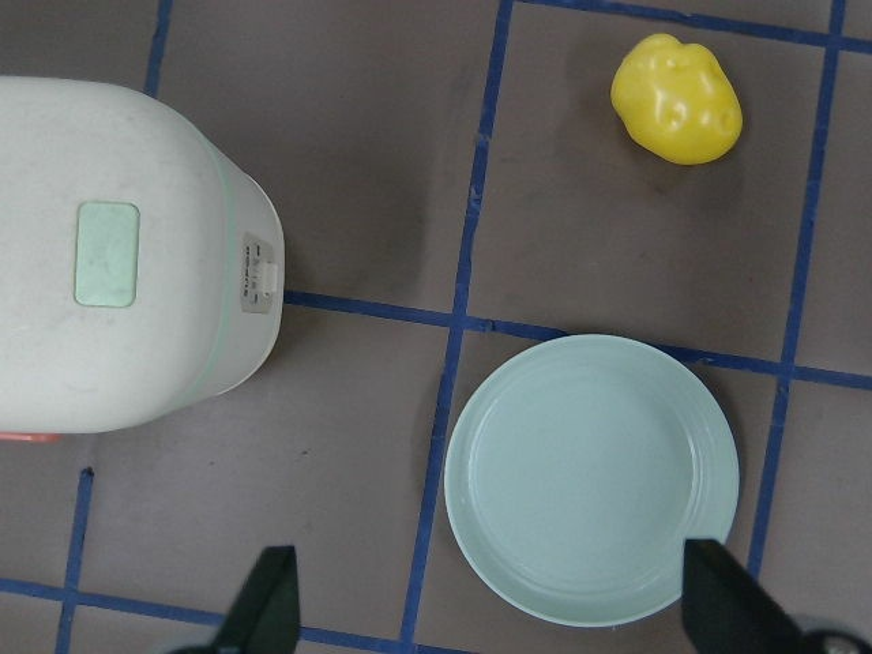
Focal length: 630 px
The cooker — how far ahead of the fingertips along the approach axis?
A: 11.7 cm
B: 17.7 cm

A: 11.7 cm

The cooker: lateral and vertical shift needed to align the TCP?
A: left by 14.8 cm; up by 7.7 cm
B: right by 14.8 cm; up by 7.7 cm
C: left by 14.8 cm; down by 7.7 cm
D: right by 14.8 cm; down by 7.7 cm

A: left by 14.8 cm; up by 7.7 cm

